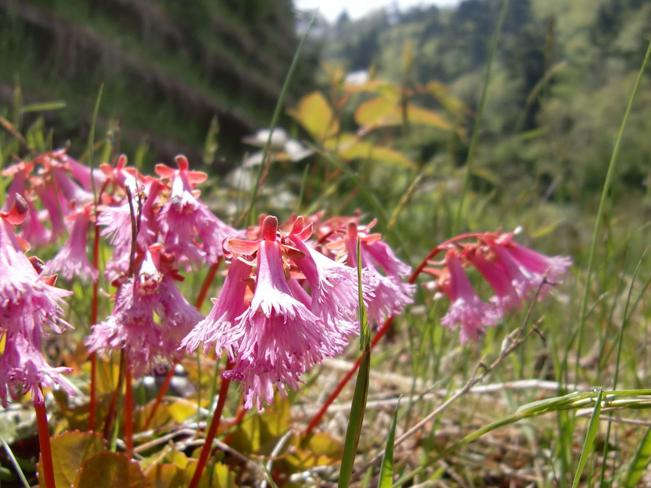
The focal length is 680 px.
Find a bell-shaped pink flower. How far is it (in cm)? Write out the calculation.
Pixel: (275, 330)
Edges: (271, 400), (273, 217)
Size in pixels = √((273 − 271)² + (400 − 217)²) = 183 px
Physical size ≈ 3.7 cm
Depth = focal length × physical size / size in pixels = 680 × 3.7 / 183 = 13.7 cm
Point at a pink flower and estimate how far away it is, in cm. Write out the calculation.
Pixel: (21, 314)
Edges: (2, 215), (35, 398)
Size in pixels = √((35 − 2)² + (398 − 215)²) = 186 px
Physical size ≈ 3.5 cm
Depth = focal length × physical size / size in pixels = 680 × 3.5 / 186 = 12.8 cm
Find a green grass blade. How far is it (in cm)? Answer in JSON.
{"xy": [604, 195], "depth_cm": 21.3}
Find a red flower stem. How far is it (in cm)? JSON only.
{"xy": [197, 468], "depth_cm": 16.7}
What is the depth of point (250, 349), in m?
0.133
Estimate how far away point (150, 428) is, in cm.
22.9
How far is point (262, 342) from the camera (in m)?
0.136
